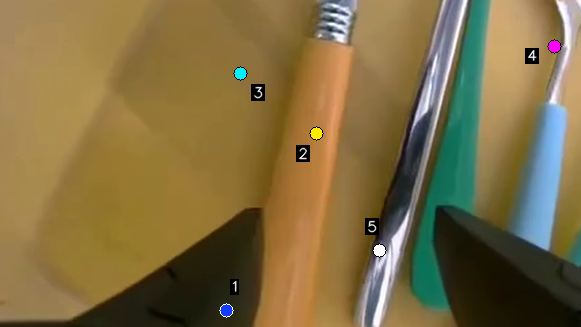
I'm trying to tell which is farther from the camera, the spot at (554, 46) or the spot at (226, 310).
the spot at (554, 46)
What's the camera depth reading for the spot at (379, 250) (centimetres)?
13 cm
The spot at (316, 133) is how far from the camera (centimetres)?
12 cm
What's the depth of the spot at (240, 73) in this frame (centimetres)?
12 cm
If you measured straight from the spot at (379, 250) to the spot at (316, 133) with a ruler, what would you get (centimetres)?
4 cm
